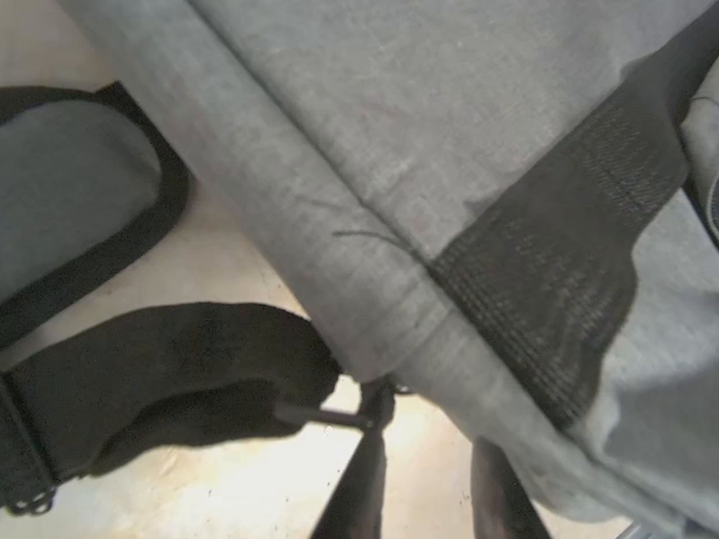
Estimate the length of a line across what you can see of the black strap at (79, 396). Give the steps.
Actual size ~ 4.3 cm
Endpoints: (62, 342), (103, 472)
Size in pixels = sqrt((103 - 62)**2 + (472 - 342)**2) = 136 px
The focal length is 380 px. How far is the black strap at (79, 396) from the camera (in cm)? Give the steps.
Distance = focal length * actual size / size in pixels = 380 * 4.3 / 136 = 12.0 cm
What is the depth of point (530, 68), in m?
0.11
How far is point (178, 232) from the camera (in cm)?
14.8
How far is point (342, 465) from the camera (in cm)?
18.0
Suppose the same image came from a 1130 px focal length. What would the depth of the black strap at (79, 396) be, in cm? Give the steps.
Distance = focal length * actual size / size in pixels = 1130 * 4.3 / 136 = 35.7 cm
